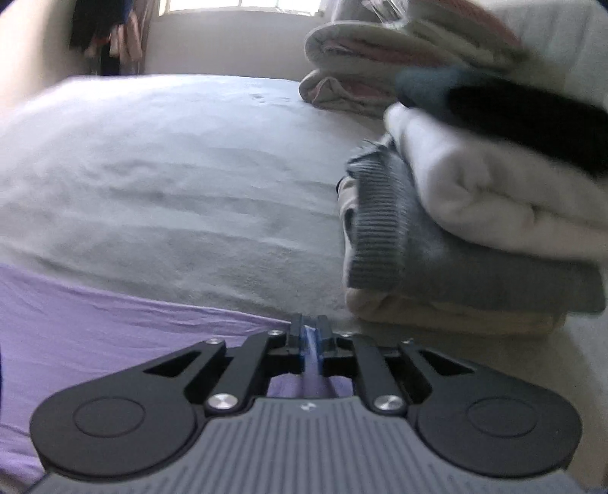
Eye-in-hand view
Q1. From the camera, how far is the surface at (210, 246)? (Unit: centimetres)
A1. In this image, the depth of the surface at (210, 246) is roughly 21.7 cm.

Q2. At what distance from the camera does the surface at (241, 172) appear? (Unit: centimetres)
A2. The estimated depth of the surface at (241, 172) from the camera is 32.1 cm.

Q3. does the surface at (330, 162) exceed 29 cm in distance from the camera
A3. Yes

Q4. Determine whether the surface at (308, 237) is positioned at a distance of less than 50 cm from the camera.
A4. Yes

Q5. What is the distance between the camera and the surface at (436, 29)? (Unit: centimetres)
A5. The camera is separated from the surface at (436, 29) by 50.9 cm.

